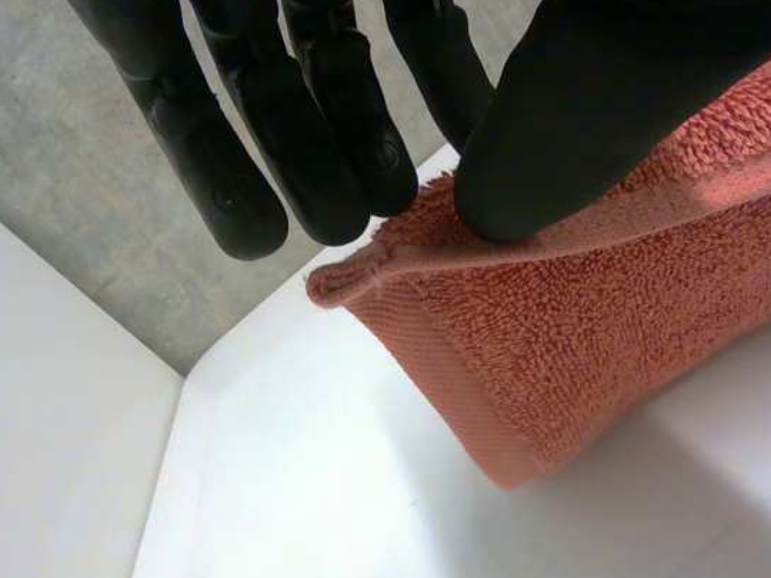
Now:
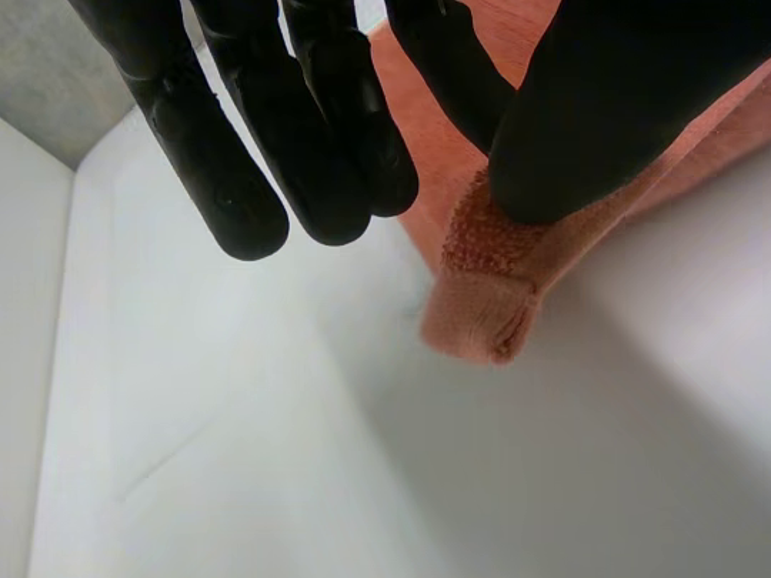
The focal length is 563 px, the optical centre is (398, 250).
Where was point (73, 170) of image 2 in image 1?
[183, 377]
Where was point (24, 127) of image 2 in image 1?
[144, 334]
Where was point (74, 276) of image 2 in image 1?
[160, 518]
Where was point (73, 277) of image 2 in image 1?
[159, 520]
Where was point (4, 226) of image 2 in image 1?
[99, 454]
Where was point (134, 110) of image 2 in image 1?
[249, 315]
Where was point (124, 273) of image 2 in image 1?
[210, 531]
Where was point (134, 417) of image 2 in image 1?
out of view
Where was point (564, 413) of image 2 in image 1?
out of view
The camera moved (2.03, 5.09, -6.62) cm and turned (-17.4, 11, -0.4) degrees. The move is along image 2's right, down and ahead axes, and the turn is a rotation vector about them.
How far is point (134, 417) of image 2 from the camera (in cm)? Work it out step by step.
In image 1: out of view, so can't triangulate
Depth ≈ 32.5 cm
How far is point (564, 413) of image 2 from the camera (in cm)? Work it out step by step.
In image 1: out of view, so can't triangulate
Depth ≈ 19.4 cm
